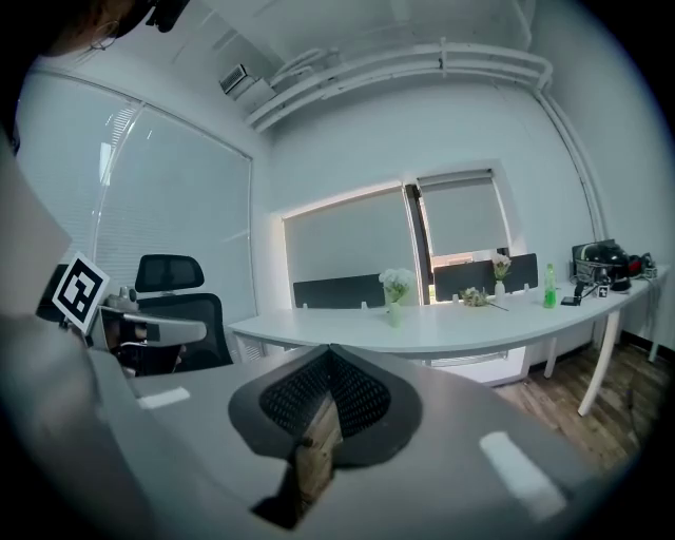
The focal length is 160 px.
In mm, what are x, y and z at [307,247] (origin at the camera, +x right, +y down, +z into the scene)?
(-278, -191, 1524)

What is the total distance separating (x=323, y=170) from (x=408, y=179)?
750 mm

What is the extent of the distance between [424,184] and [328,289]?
117.0 centimetres

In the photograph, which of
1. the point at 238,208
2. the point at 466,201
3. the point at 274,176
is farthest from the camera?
the point at 274,176

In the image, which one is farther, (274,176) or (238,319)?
(274,176)

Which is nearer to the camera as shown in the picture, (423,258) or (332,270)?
(423,258)

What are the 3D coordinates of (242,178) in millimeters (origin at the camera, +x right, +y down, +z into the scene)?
(-890, -836, 1270)

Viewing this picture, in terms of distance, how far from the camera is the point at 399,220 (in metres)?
1.200

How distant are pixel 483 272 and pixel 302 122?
224.2cm

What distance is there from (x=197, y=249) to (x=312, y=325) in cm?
96.2

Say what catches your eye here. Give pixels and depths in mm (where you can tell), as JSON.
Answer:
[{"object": "dark panel", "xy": [338, 291], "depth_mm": 1220}, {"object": "black chair", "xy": [174, 276]}]

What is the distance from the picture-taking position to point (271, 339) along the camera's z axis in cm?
76.6

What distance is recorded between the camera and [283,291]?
1569mm

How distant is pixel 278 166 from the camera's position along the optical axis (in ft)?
5.023

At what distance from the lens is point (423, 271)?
47.32 inches

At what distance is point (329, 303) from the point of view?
1250mm

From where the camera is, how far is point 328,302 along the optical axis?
1254mm

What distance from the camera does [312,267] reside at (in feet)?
4.923
